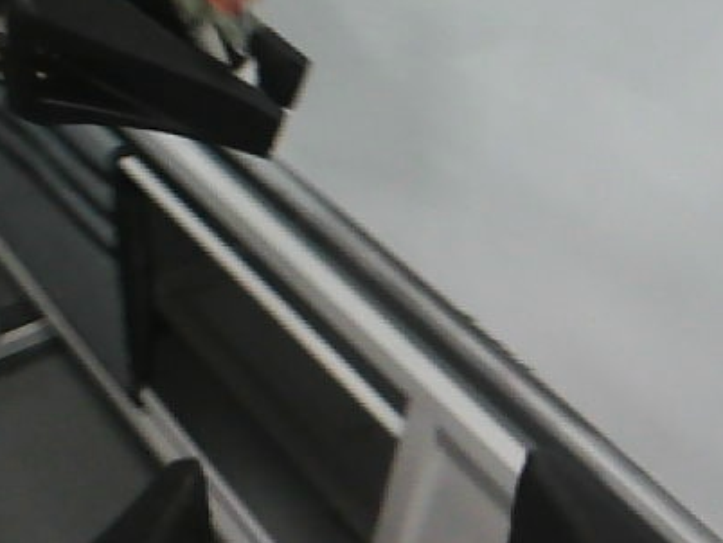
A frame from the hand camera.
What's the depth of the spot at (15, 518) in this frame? 117.7 cm
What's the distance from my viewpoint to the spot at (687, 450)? 31.9 cm
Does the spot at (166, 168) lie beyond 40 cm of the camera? yes
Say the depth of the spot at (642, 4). 26.4 cm
